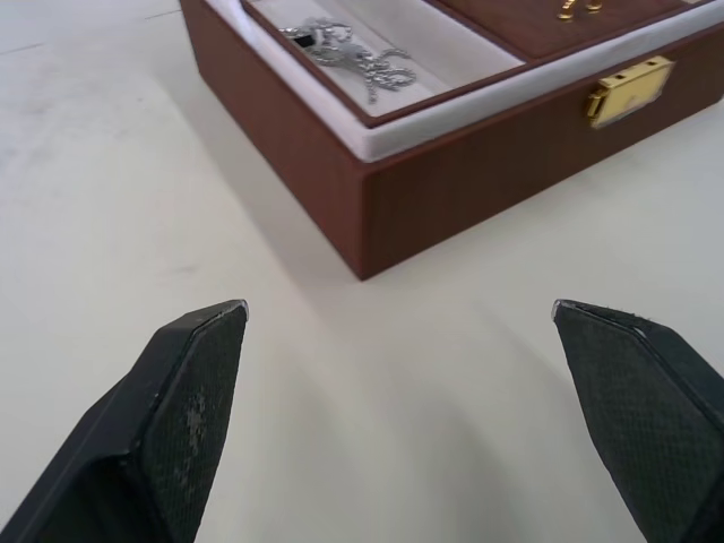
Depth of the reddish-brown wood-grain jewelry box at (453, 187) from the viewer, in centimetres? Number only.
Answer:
14.6
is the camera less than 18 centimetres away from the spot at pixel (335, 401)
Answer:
Yep
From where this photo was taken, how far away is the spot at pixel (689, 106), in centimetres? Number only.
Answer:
21.0
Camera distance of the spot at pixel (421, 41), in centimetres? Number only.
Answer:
17.3
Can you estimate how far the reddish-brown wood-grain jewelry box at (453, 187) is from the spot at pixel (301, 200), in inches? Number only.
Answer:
2.4
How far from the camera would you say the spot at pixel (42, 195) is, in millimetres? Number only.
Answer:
184
